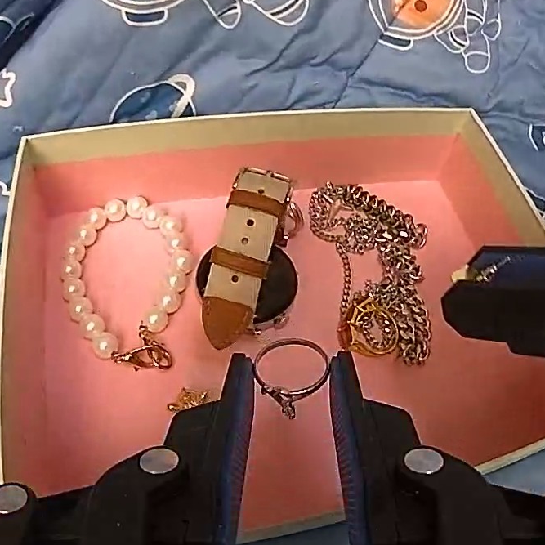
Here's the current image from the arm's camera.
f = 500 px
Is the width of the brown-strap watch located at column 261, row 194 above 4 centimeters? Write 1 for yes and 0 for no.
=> 0
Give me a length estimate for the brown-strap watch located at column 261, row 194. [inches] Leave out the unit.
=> 2.3
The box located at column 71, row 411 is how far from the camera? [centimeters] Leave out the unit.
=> 15.7
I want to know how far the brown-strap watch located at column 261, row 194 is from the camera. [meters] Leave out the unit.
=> 0.157
